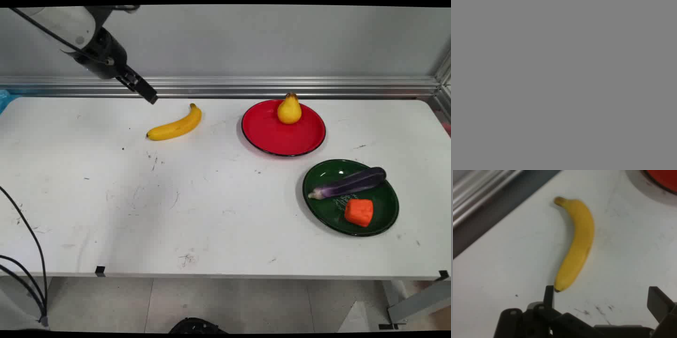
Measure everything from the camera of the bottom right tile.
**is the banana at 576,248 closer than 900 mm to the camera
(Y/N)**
Y

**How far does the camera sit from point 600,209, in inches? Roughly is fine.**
17 in

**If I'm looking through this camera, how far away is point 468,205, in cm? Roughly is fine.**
41 cm

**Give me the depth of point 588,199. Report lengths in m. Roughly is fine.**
0.43 m

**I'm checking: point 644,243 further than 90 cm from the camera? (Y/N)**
N

